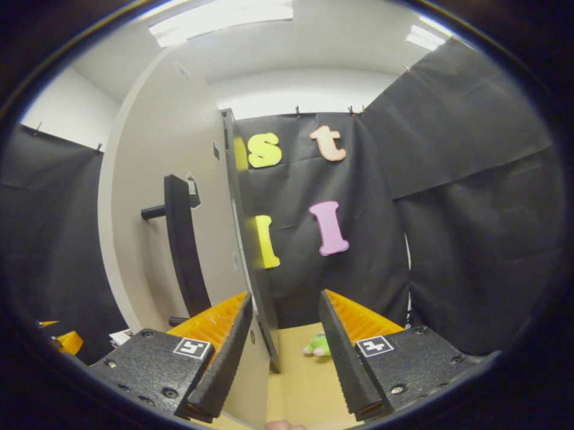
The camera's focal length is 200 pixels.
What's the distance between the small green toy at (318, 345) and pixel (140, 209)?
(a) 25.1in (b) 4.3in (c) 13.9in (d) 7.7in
a

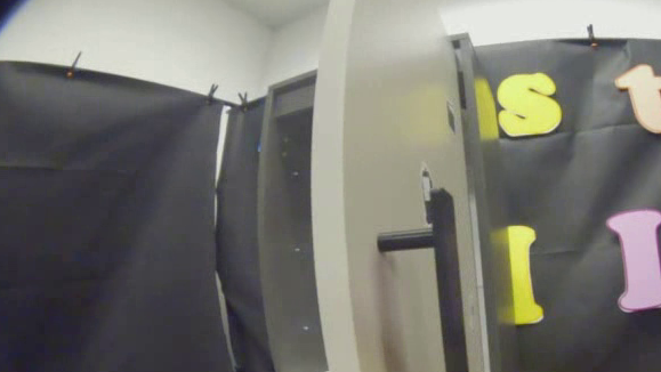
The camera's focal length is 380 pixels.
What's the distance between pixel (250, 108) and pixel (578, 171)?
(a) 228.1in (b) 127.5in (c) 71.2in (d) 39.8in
d

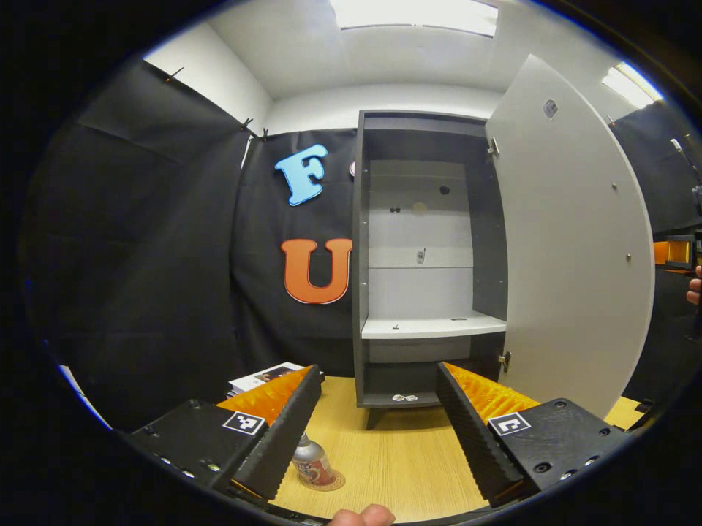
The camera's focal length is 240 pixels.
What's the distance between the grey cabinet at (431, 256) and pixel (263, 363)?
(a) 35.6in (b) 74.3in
a

